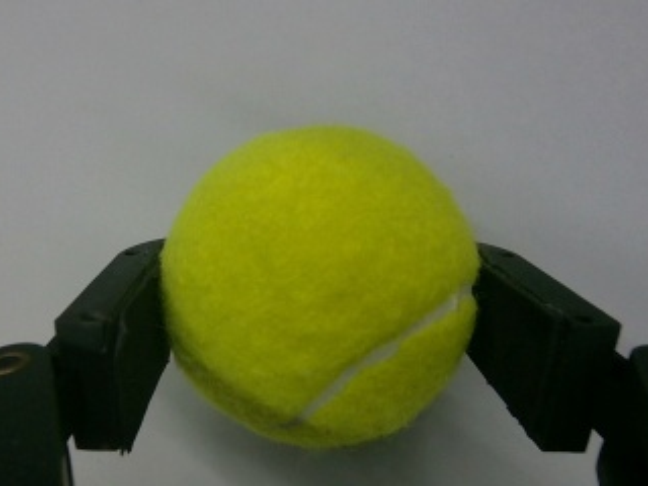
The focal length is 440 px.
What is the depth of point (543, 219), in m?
0.140
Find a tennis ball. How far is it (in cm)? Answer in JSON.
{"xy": [320, 260], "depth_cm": 7.1}
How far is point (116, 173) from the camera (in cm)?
15.3
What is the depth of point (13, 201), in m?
0.151
